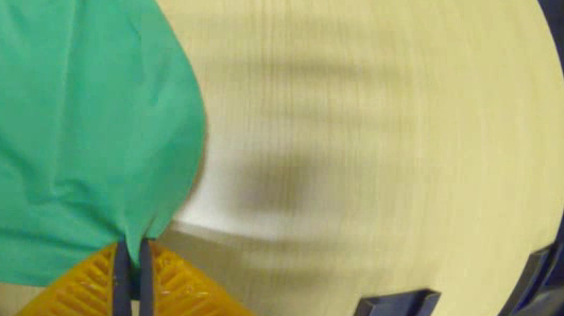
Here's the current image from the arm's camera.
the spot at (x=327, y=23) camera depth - 21.2 centimeters
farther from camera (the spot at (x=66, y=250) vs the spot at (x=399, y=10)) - the spot at (x=399, y=10)
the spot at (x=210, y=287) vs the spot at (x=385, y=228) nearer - the spot at (x=210, y=287)
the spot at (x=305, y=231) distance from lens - 19.4 centimeters
